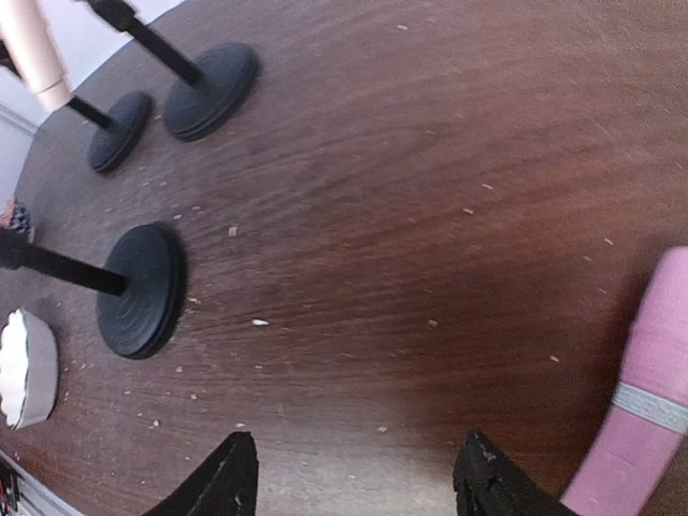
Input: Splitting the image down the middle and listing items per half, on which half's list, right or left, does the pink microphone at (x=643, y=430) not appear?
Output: left
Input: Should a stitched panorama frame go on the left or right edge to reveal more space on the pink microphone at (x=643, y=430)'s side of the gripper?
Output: right
